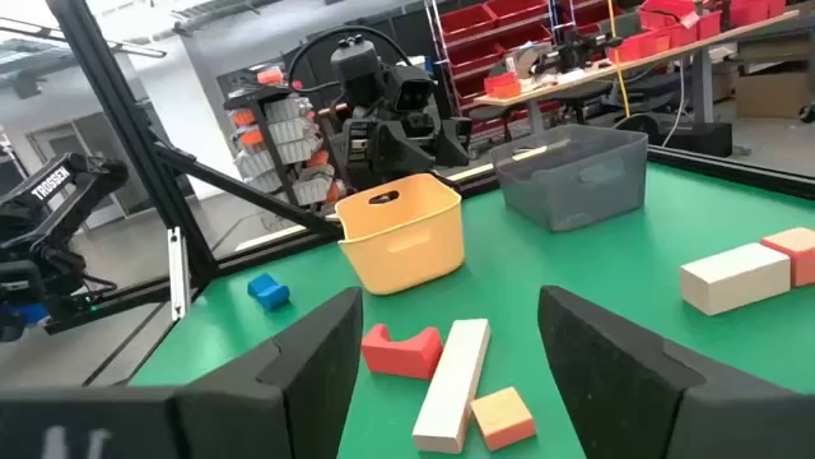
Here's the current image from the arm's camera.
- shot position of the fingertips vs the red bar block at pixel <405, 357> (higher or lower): higher
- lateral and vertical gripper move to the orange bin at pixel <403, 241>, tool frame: left 0.02 meters / down 0.10 meters
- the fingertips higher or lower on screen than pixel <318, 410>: higher
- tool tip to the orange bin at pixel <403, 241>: 0.31 meters
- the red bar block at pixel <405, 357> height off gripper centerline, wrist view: down 0.15 meters
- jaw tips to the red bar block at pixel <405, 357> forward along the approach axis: 0.17 meters
